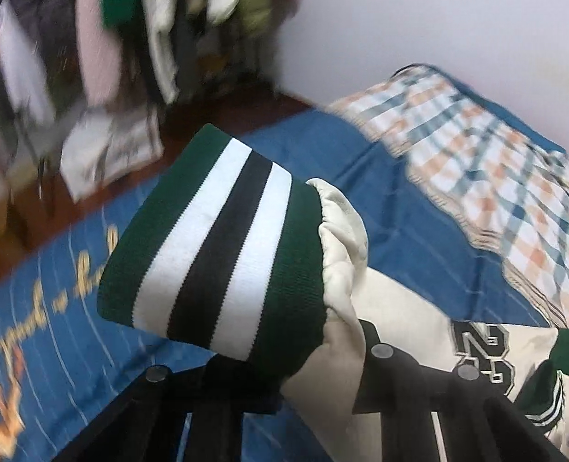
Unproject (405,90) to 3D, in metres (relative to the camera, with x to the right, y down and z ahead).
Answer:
(0.322, -0.382, 0.646)

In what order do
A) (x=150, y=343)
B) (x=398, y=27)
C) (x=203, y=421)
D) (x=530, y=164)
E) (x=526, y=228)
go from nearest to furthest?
(x=203, y=421) < (x=150, y=343) < (x=526, y=228) < (x=530, y=164) < (x=398, y=27)

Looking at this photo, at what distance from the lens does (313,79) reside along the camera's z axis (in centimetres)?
125.4

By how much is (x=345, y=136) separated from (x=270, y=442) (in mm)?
497

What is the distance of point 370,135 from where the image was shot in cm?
50.6

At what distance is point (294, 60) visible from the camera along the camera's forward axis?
127.2 centimetres

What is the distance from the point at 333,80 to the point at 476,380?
1350 mm

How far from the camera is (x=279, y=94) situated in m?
1.489

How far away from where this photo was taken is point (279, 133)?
50.5cm

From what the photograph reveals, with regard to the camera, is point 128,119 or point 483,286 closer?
point 483,286

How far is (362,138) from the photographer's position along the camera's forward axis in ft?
1.629

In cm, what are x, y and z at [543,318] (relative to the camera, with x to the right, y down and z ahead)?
(41.2, 14.9, 29.1)

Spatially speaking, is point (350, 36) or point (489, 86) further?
point (350, 36)

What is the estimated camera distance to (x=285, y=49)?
127.3cm

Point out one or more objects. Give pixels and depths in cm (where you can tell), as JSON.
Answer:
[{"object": "white wall", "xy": [493, 2]}, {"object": "plaid orange-blue blanket", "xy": [515, 187], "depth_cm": 47.4}, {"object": "blue cover", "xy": [78, 371]}]

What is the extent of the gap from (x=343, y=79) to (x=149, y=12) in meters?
0.875

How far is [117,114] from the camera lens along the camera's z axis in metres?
1.017

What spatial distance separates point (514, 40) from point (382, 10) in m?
0.515
